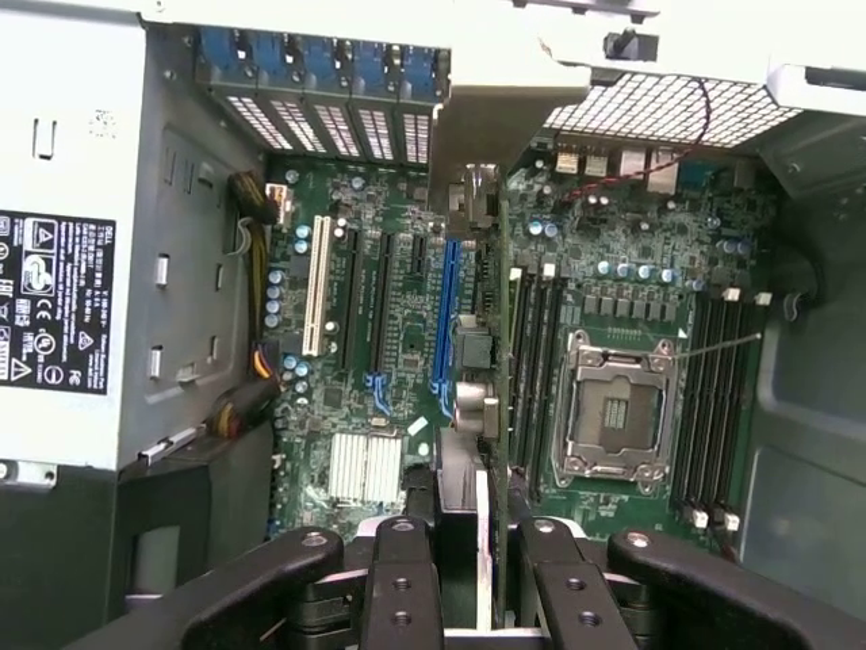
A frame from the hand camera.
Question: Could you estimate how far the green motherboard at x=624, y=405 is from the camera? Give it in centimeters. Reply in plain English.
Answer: Somewhere near 34.3 cm.

